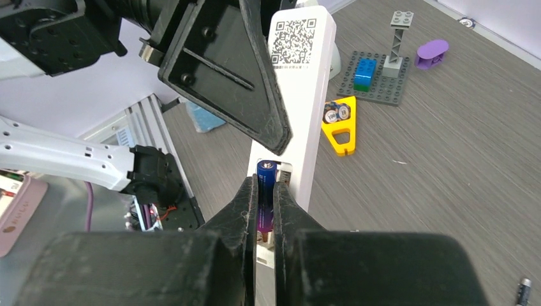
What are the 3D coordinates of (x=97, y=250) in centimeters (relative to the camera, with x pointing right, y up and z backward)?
(-2.1, -1.1, -3.2)

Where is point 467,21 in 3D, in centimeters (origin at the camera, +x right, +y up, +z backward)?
(44.6, 30.2, -62.3)

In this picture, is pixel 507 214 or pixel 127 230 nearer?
pixel 507 214

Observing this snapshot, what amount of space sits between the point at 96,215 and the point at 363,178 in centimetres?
57.9

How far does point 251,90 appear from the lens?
15.4 cm

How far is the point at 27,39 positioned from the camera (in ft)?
0.689

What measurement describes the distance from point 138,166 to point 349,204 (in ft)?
1.211

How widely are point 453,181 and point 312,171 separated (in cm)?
42.8

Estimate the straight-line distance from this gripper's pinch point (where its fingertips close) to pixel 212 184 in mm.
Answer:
449

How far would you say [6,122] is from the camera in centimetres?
35.4

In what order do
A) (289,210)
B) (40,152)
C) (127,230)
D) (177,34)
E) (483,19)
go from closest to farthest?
(289,210)
(177,34)
(40,152)
(127,230)
(483,19)

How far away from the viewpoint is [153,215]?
572 mm

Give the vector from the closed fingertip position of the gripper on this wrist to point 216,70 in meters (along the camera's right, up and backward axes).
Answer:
(-0.029, 0.066, -0.012)

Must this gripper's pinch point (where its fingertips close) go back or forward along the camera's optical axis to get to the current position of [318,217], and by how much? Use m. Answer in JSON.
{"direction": "forward", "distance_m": 0.347}

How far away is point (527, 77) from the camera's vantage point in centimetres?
52.2

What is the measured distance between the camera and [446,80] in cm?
55.9

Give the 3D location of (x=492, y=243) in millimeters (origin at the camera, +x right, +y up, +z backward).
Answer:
(336, -136, -417)

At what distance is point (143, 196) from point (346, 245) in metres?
0.503

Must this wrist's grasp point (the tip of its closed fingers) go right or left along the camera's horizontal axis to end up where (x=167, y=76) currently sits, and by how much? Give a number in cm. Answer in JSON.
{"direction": "left", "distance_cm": 5.8}

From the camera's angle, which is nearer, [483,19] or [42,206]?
[483,19]

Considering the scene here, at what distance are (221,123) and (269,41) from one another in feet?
1.580

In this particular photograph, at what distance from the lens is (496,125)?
1.622ft

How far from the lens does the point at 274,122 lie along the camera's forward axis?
0.148 m

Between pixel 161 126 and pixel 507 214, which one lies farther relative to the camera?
pixel 161 126

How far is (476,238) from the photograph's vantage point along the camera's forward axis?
42.5cm

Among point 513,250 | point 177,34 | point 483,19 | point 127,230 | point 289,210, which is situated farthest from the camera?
point 483,19

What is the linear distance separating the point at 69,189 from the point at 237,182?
1.418ft
